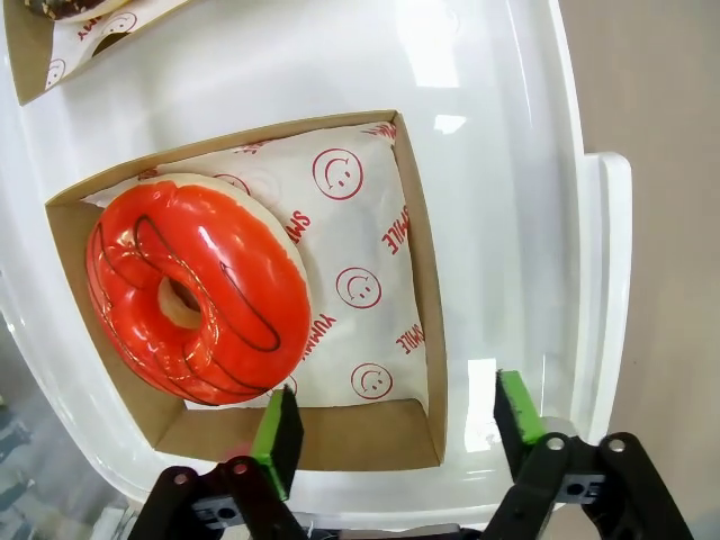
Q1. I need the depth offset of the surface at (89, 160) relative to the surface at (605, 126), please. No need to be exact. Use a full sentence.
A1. The difference in camera distance, the surface at (89, 160) minus the surface at (605, 126), is 24 mm.

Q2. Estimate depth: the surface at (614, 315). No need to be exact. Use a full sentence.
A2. The surface at (614, 315) has a depth from the camera of 124 mm.

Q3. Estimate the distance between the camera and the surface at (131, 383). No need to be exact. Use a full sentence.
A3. The estimated depth of the surface at (131, 383) from the camera is 168 mm.

